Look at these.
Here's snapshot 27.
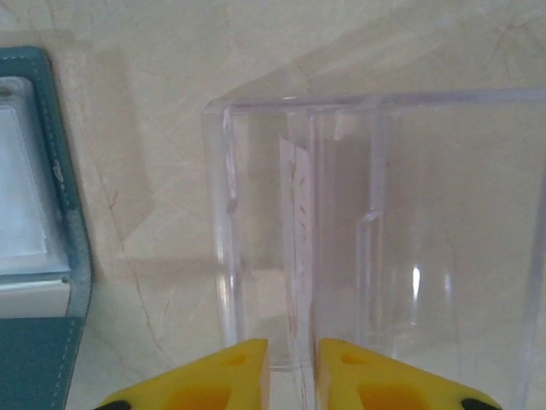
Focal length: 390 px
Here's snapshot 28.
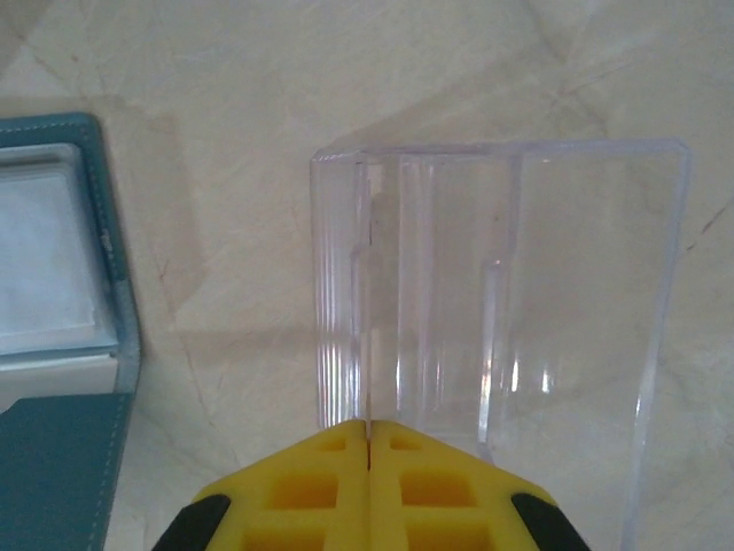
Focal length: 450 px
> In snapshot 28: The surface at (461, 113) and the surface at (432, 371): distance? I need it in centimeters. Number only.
9.1
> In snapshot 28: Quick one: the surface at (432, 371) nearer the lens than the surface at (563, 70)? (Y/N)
N
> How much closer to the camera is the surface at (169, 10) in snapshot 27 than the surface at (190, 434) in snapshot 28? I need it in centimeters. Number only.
4.5
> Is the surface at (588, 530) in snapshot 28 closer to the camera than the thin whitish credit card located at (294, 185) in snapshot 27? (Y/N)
N
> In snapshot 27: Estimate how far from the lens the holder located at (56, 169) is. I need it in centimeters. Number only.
14.5
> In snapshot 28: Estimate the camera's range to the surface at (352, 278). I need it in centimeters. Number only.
16.0
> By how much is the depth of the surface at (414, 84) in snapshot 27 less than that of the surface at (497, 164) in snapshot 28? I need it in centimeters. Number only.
2.1
